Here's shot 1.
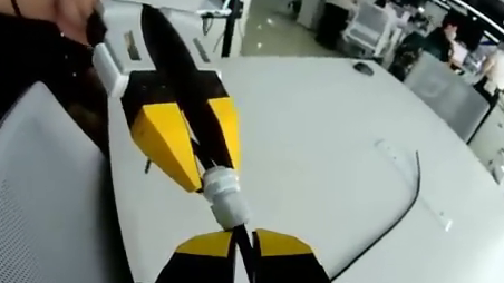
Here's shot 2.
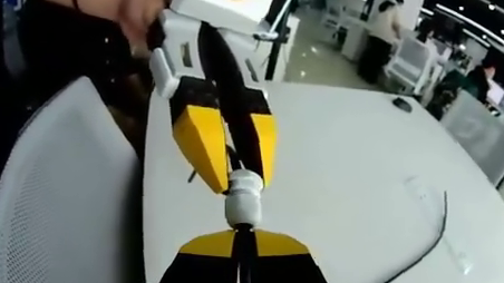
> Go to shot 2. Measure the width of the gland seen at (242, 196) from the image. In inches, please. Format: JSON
{"result_in": 0.7}
